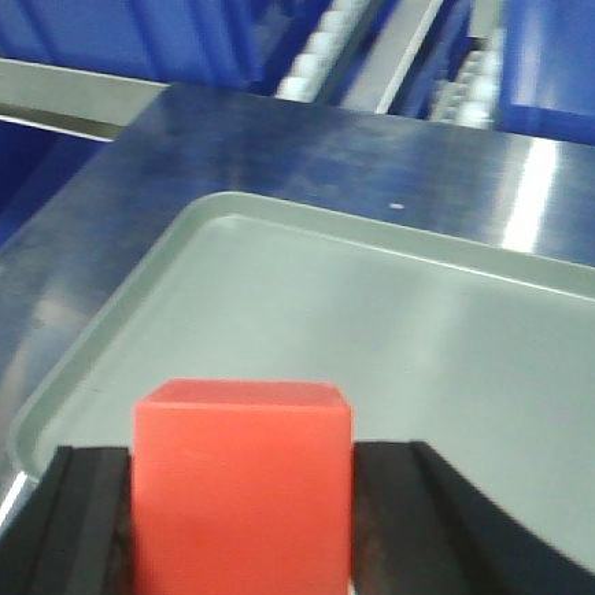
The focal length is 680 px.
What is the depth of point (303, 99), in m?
0.562
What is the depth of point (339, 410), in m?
0.100
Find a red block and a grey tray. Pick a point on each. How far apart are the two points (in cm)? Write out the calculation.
Red block: pixel (241, 499), depth ≈ 10.0 cm
Grey tray: pixel (461, 357), depth ≈ 37.2 cm
Difference in the image plane ≈ 12.1 cm
Depth difference = 37.2 − 10.0 = 27.2 cm
Straight-line distance = √(difference in the image plane² + depth difference²) = √(12.1² + 27.2²) = 29.8 cm
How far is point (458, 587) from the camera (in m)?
0.081
